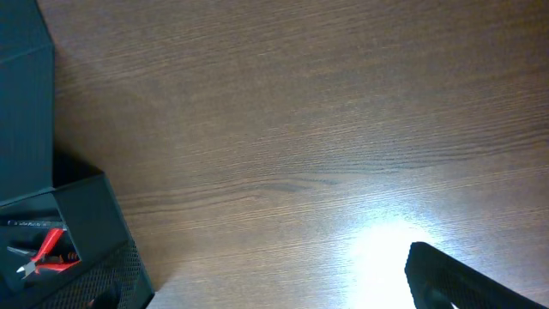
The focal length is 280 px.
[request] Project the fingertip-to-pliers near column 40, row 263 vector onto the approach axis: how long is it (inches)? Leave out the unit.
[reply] 7.4
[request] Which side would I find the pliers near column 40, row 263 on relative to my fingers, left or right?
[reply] left
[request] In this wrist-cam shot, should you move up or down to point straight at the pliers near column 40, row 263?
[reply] down
